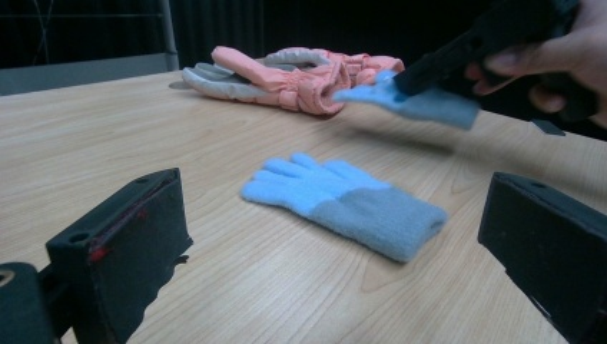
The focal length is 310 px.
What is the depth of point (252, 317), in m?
0.144
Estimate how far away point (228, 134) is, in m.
0.317
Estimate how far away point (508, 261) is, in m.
0.081
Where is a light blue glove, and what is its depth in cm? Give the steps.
Location: (329, 191)
Opposite edges: (263, 167), (431, 235)
Apparent size = sqrt((431 - 263)^2 + (235 - 167)^2) = 181 px
Physical size ≈ 13.3 cm
Depth = focal length * physical size / apparent size = 310 * 13.3 / 181 = 22.8 cm
